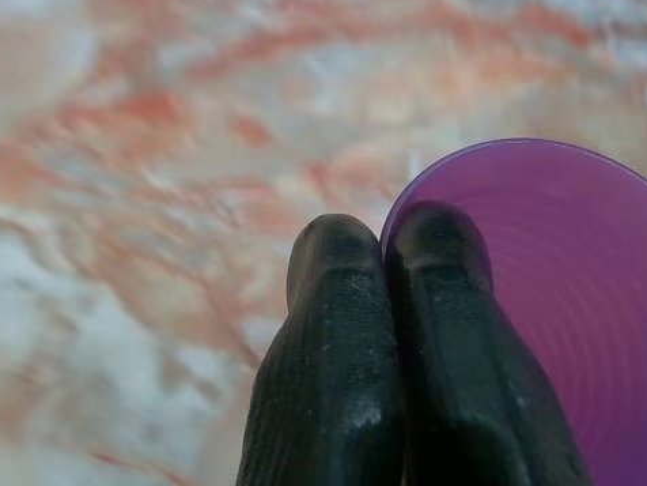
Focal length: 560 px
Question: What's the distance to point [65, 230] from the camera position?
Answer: approx. 24.5 centimeters

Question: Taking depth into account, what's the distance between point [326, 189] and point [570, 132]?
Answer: approx. 16.2 centimeters

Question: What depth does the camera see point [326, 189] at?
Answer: approx. 27.7 centimeters

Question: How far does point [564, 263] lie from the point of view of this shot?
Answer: approx. 12.7 centimeters

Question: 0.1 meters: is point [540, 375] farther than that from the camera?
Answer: no

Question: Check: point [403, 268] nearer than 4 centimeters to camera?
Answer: no

